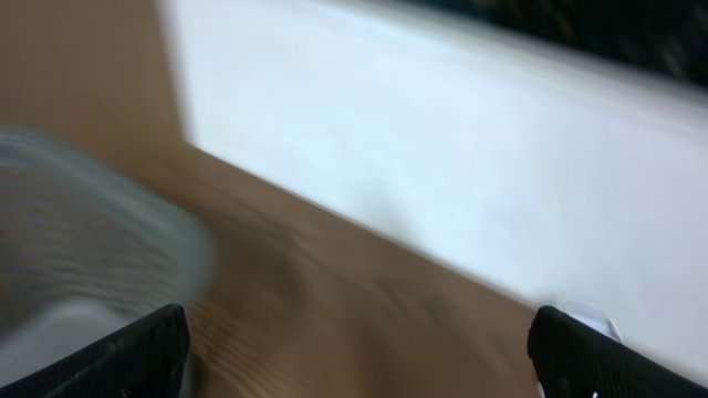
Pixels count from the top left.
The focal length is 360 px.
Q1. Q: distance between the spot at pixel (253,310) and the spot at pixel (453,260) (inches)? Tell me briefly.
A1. About 13.6 inches, straight-line.

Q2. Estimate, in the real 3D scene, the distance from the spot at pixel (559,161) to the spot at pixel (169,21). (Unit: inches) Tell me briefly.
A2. Around 25.1 inches.

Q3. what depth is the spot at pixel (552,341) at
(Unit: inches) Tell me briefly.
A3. It's 3.3 inches away.

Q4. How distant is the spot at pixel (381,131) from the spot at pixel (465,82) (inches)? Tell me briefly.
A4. Around 5.6 inches.

